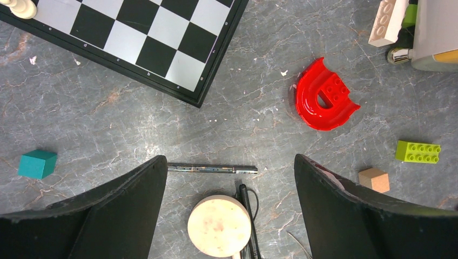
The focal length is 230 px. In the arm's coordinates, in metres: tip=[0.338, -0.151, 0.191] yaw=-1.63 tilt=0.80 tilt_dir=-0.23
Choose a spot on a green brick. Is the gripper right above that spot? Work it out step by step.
Green brick: pixel (412, 152)
Where the gripper would land: (208, 131)
Offset right in the picture ~ 0.323 m
Offset up in the picture ~ -0.039 m
Picture right, in the arm's axes = (cos(yaw), sin(yaw)) = (cos(-1.63), sin(-1.63)) = (-0.059, -0.998)
Picture up, in the arm's axes = (-sin(yaw), cos(yaw)) = (0.998, -0.059)
Move = offset right * picture right + offset up * picture up = 0.323 * (-0.059, -0.998) + (-0.039) * (0.998, -0.059) = (-0.058, -0.320) m
Target = tip + move = (0.338, -0.151) + (-0.058, -0.320) = (0.280, -0.471) m
Distance to move = sqrt((-0.058)**2 + (-0.320)**2) = 0.325 m
Lined up (within 0.02 m)? 0.325 >= 0.02, so no
